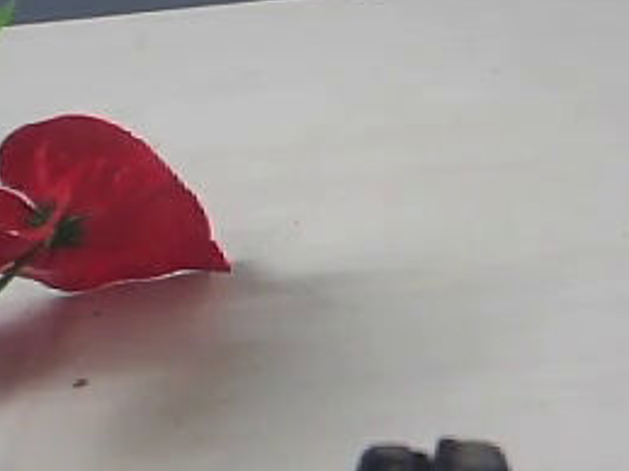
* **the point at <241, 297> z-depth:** 46.4 centimetres
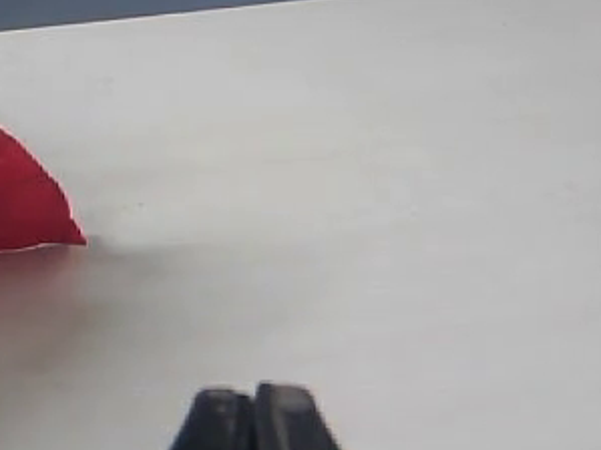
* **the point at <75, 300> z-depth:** 43.5 centimetres
